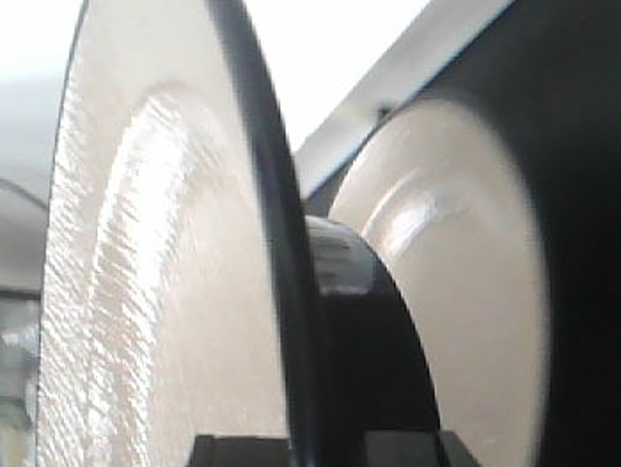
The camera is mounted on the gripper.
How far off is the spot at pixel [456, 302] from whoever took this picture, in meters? The spot at pixel [456, 302] sits about 0.35m away.
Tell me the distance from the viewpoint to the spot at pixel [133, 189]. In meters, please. I'd estimate 0.23m.
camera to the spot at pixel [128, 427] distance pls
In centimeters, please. It's roughly 24cm from the lens.
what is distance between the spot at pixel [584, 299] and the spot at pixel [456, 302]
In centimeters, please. Straight line: 5cm.
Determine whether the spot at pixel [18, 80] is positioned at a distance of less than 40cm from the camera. nope
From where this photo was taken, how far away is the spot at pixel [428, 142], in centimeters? Roughly 37cm from the viewpoint.
